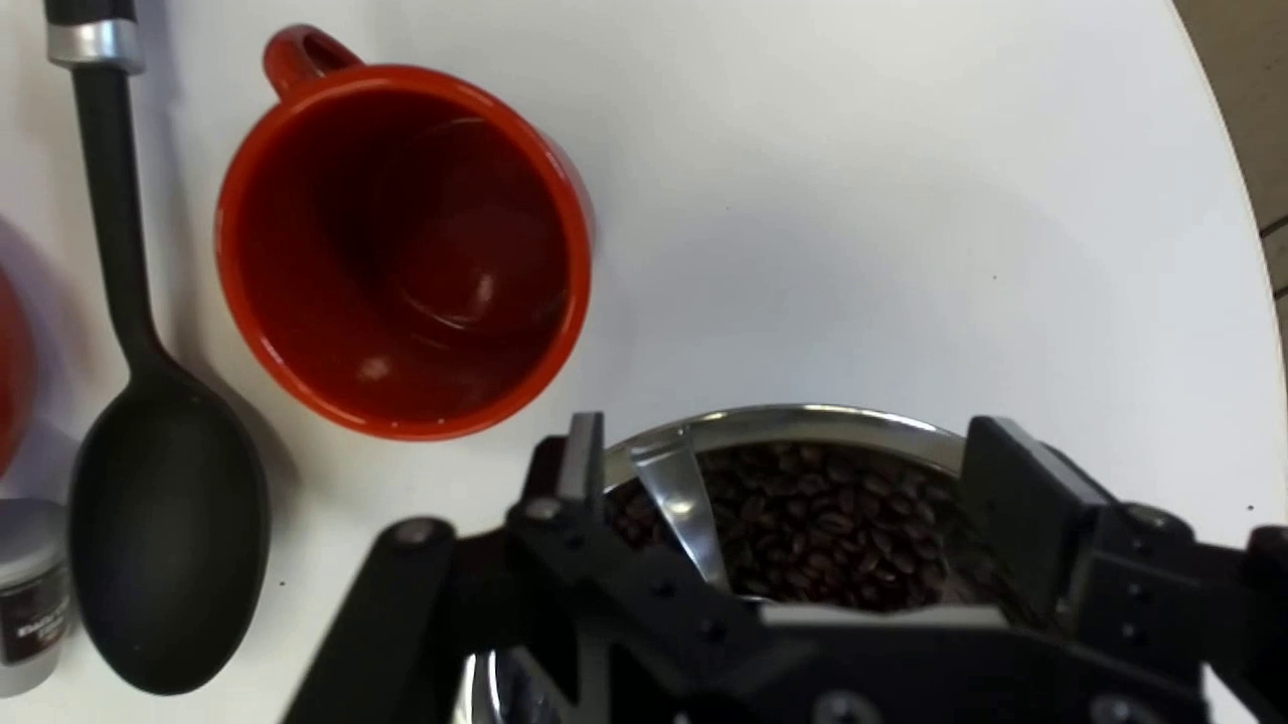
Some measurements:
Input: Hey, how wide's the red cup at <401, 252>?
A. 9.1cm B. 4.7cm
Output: A
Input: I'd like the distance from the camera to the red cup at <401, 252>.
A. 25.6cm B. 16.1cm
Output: A
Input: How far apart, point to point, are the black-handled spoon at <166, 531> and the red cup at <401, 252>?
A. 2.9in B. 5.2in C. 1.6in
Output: B
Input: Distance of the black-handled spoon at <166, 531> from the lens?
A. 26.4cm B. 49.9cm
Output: A
